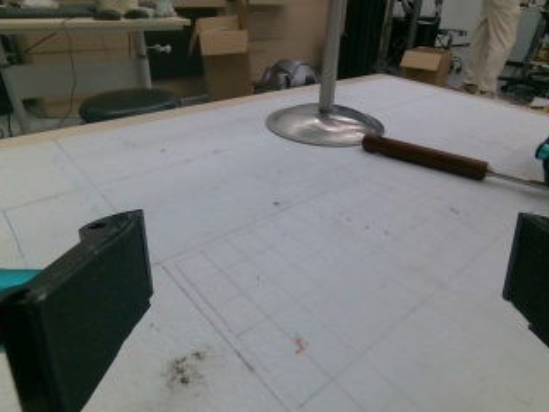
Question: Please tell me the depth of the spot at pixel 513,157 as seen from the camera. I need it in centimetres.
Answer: 41.2 centimetres

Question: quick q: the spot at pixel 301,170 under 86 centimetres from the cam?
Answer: Yep

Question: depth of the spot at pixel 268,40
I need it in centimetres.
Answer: 274.8 centimetres

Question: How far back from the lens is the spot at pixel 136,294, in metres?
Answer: 0.089 metres

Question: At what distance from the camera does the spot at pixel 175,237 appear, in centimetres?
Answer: 26.4 centimetres

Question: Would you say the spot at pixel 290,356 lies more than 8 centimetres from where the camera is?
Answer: Yep

